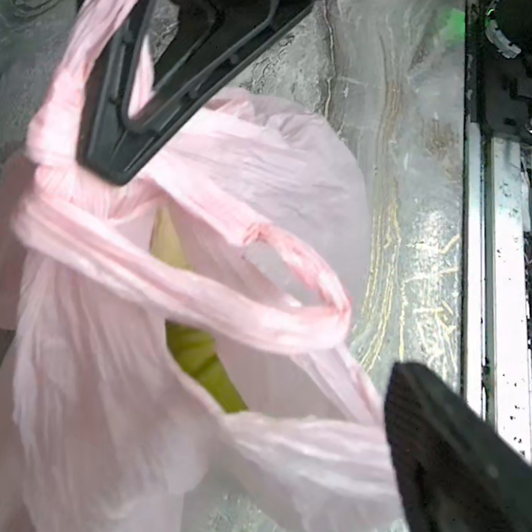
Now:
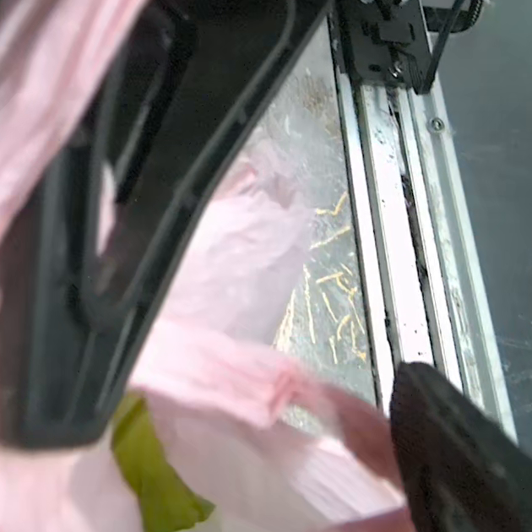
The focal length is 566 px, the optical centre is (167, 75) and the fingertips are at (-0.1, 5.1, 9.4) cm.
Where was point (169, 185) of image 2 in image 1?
[182, 82]
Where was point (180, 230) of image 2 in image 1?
[185, 107]
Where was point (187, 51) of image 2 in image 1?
[218, 25]
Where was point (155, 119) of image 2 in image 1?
[191, 55]
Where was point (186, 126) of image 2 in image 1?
[202, 59]
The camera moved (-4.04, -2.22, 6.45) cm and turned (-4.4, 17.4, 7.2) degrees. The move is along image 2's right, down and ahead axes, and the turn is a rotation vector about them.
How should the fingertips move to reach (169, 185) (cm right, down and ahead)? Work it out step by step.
Same point in image 1: (182, 82)
Lens distortion: small
With the camera's turn undone = (182, 82) rotated by (4.4, -17.4, -7.2) degrees = (4, 47)
Parallax in x = 4 - 169 = -165 px
Pixels from centre = 4 - 167 = -163 px
Depth = (focal length × move right - pixels from centre × move ahead) / parallax = (566 × (-4.04) - (-163) × 6.45) / (-165) = (-2286.64 - (-1051.35)) / (-165) = -1235.29 / (-165) = 7.5 cm
Right of the camera = (x - centre x) × depth / focal length = (169 - 167) × 7.5 / 566 = 0.0 cm
Down from the camera = (y - centre y) × depth / focal length = (185 - 75) × 7.5 / 566 = 1.5 cm
From the fingertips = (right, down, depth) - fingertips = (0.0, 1.5, 7.5) - (-0.1, 5.1, 9.4) = (0.1, -3.6, -1.9) cm
Between the fingers? no
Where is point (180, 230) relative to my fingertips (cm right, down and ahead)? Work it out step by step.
Same point in image 1: (185, 107)
Lens distortion: small
With the camera's turn undone = (185, 107) rotated by (4.4, -17.4, -7.2) degrees = (11, 72)
Parallax in x = 11 - 180 = -169 px
Pixels from centre = 11 - 167 = -156 px
Depth = (focal length × move right - pixels from centre × move ahead) / parallax = (566 × (-4.04) - (-156) × 6.45) / (-169) = (-2286.64 - (-1006.2)) / (-169) = -1280.44 / (-169) = 7.6 cm
Right of the camera ≈ 0.2 cm
Down from the camera ≈ 1.9 cm
From the fingertips = (right, down, depth) - fingertips = (0.2, 1.9, 7.6) - (-0.1, 5.1, 9.4) = (0.3, -3.2, -1.8) cm
Between the fingers? no
